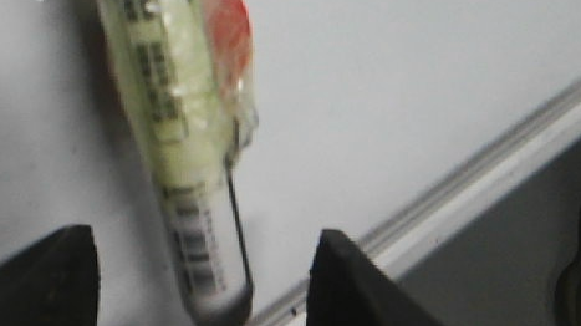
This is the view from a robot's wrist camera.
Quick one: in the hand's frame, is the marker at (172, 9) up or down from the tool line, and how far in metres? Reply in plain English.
The up/down offset of the marker from the tool axis, in the tool frame, is 0.051 metres up.
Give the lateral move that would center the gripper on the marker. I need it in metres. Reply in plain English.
Measured left/right from the fingertips, the marker sits 0.006 metres left.
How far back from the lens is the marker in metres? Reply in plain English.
The marker sits 0.097 metres from the camera.
